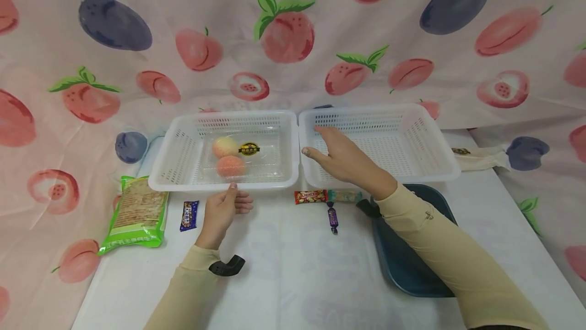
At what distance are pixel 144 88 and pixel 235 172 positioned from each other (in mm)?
319

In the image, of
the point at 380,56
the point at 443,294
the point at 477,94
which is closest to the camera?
the point at 443,294

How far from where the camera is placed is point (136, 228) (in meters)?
0.519

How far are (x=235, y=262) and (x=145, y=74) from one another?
0.502 meters

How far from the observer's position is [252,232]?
1.755ft

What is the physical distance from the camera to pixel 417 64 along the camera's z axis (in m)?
0.488

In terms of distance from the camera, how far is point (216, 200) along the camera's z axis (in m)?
0.433

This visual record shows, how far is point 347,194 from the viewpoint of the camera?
0.571 meters

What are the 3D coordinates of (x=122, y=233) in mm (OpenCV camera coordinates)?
(-398, 177, 517)

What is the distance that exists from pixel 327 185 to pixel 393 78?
0.330 metres

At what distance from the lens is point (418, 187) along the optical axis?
1.587ft

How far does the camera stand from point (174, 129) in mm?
609

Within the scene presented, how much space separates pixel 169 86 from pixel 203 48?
0.519 ft

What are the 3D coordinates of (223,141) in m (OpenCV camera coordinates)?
(-0.180, -0.070, 0.578)

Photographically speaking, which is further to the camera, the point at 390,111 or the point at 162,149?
the point at 390,111

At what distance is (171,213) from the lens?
567mm

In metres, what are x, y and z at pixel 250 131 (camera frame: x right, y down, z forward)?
(-0.125, -0.115, 0.660)

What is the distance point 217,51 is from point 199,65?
2.08 inches

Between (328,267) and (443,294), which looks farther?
(328,267)

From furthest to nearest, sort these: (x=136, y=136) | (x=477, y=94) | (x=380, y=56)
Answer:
(x=136, y=136)
(x=477, y=94)
(x=380, y=56)

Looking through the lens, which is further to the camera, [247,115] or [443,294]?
[247,115]

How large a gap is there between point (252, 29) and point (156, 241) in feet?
1.798

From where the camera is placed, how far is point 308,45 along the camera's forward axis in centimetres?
44.5
